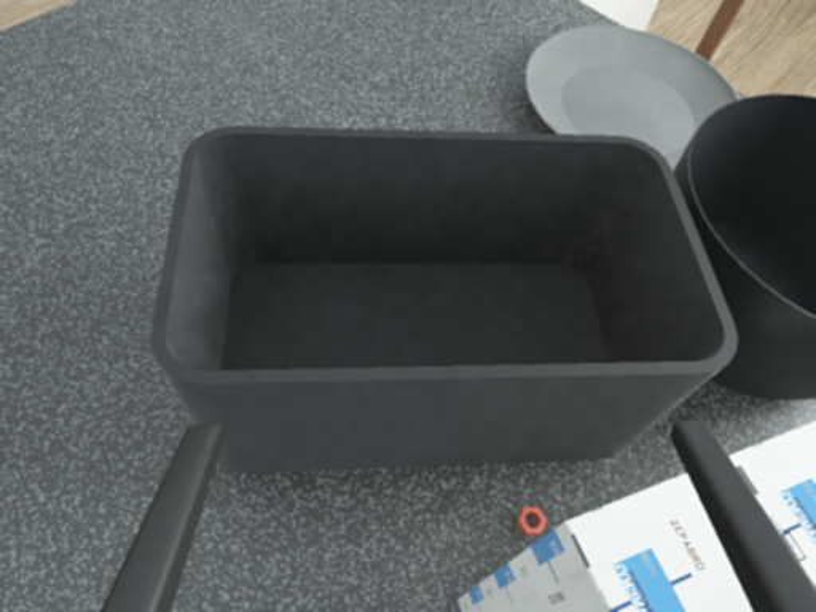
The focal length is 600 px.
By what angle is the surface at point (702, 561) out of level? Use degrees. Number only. 0
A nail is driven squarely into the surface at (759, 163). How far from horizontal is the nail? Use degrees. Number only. 10
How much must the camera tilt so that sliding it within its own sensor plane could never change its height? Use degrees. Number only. 32
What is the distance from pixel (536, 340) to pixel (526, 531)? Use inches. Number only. 5.8
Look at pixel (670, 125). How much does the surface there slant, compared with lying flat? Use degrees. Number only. 0
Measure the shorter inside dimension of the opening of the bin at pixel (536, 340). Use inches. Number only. 6.4
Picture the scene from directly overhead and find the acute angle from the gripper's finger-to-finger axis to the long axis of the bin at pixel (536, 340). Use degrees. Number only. 3
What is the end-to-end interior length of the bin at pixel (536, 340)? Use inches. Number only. 11.6
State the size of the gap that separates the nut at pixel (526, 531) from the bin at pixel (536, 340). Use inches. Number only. 1.3
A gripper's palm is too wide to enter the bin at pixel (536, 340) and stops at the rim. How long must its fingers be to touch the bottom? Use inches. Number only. 5.4
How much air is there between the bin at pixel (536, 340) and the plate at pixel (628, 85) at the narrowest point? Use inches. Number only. 4.5
